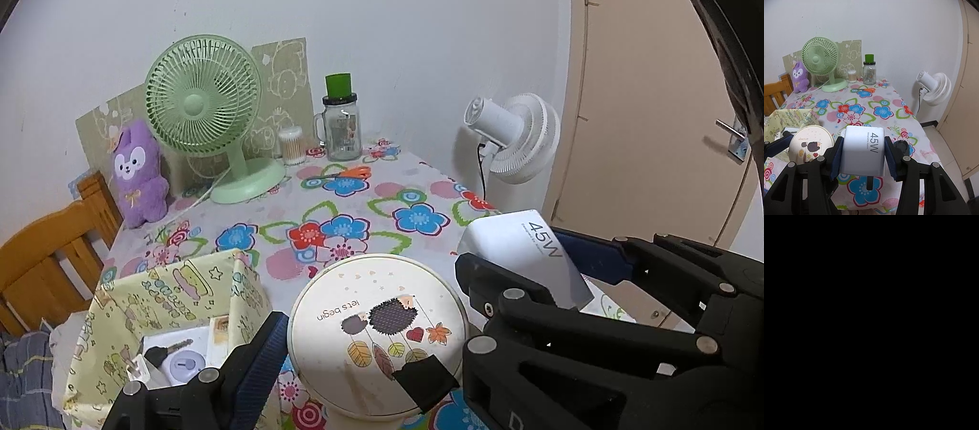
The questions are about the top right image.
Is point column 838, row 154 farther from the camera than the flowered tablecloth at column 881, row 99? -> No
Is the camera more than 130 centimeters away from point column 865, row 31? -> No
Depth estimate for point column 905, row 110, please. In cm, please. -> Around 42.8 centimeters
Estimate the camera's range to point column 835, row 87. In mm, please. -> Around 561 millimeters
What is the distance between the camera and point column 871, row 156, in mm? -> Around 94 millimeters
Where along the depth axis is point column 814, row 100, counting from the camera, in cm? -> Around 48.2 centimeters
